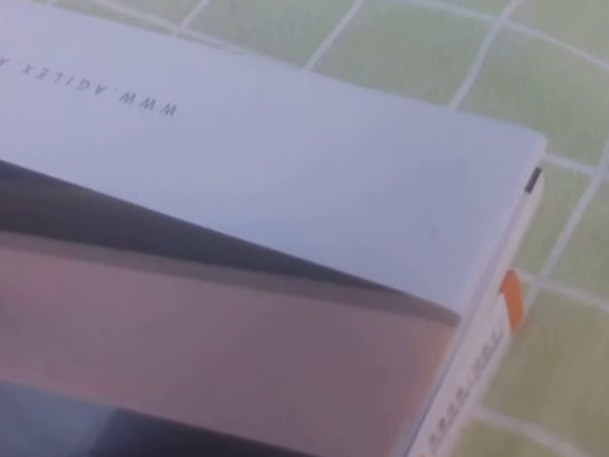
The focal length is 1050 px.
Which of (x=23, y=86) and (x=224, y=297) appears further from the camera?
(x=23, y=86)

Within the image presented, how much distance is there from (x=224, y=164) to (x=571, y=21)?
163 millimetres

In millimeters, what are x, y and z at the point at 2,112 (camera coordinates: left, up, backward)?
(65, 25, -232)

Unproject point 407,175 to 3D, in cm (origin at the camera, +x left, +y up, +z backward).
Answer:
(-2.0, 1.0, -20.4)

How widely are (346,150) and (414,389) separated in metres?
0.055

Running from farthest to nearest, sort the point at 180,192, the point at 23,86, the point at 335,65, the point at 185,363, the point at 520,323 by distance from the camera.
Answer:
the point at 335,65, the point at 520,323, the point at 23,86, the point at 180,192, the point at 185,363

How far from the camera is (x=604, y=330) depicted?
260 millimetres

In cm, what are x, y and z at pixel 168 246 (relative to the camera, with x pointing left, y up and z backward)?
(2.6, -0.3, -20.3)

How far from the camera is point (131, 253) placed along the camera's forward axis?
20.3 cm

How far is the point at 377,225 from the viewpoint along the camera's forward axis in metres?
0.197

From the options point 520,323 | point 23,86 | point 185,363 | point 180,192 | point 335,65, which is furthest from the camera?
point 335,65

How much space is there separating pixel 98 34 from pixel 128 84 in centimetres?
2.0

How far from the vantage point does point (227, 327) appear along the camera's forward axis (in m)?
0.190

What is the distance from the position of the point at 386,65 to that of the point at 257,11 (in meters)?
0.049

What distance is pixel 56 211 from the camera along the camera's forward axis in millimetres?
212

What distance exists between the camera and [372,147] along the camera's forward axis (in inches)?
8.25

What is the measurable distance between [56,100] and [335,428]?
102 mm

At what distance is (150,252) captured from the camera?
0.203 meters

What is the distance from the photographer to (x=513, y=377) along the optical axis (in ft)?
0.835

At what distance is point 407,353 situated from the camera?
0.181 meters

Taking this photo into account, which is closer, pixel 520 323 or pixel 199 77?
pixel 199 77

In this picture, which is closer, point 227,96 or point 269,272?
point 269,272

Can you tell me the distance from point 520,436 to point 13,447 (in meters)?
0.118
